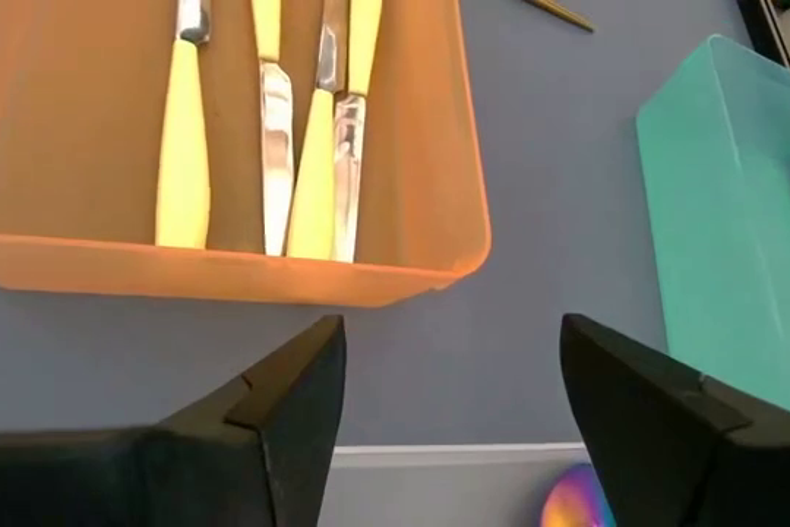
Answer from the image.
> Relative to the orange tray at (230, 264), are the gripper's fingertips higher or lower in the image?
Lower
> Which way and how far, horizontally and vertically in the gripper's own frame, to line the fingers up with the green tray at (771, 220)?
Right: 27.3 cm and down: 4.0 cm
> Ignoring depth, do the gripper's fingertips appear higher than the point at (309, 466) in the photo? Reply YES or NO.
YES
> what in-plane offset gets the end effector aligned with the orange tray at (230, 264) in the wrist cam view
Left: 6.4 cm and up: 0.5 cm
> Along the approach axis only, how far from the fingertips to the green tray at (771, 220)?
About 25.9 cm
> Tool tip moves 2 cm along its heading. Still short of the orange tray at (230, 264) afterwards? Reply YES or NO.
YES
